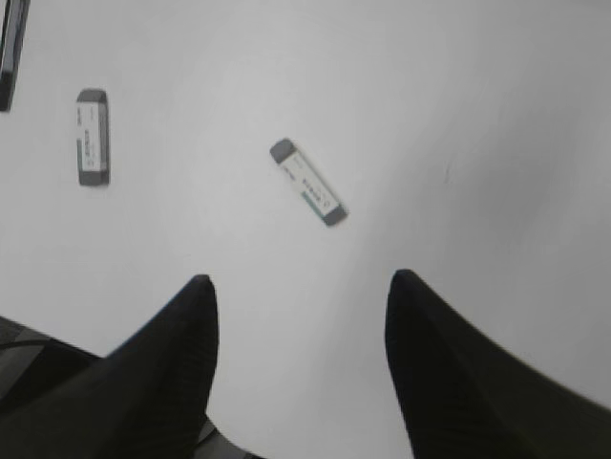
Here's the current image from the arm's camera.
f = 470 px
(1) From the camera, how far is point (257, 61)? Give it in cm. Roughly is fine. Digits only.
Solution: 30
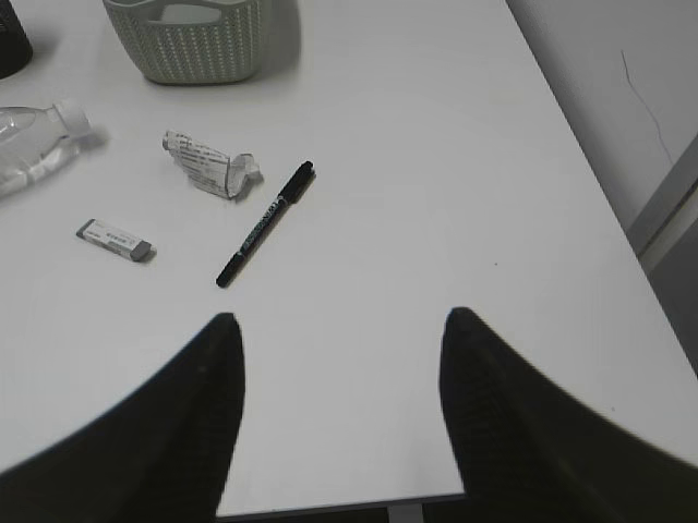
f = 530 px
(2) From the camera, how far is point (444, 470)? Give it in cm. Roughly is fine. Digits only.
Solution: 32
